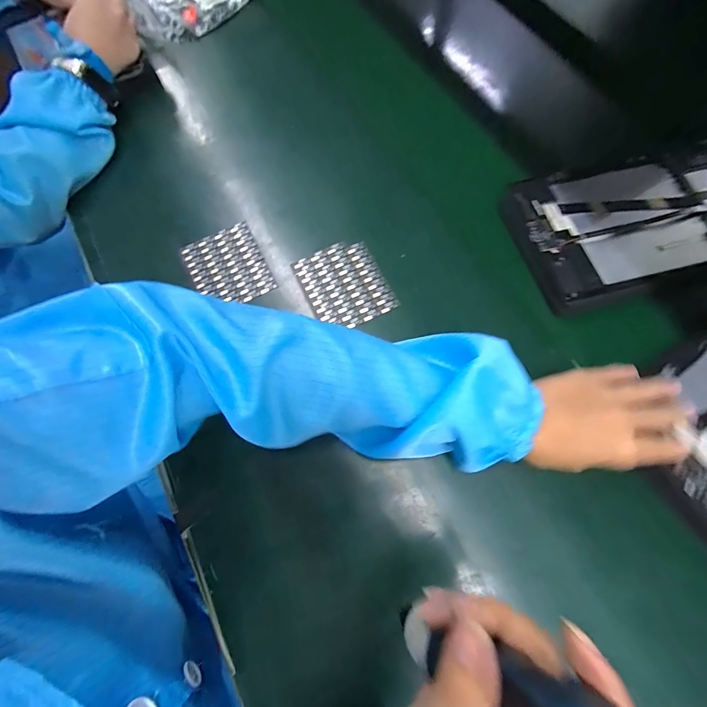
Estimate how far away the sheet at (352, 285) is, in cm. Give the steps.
Edges: (327, 246), (366, 323)
Physical span ≈ 9.1 cm
Span in pixels = √((366 - 327)² + (323 - 246)²) = 86 px
Focal length ≈ 360 px
Distance from the camera = focal length · physical span / span in pixels = 360 · 9.1 / 86 = 38.1 cm
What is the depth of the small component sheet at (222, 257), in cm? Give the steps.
Edges: (214, 234), (247, 302)
Physical span ≈ 8.4 cm
Span in pixels = √((247 - 214)² + (302 - 234)²) = 76 px
Distance from the camera = focal length · physical span / span in pixels = 360 · 8.4 / 76 = 39.8 cm
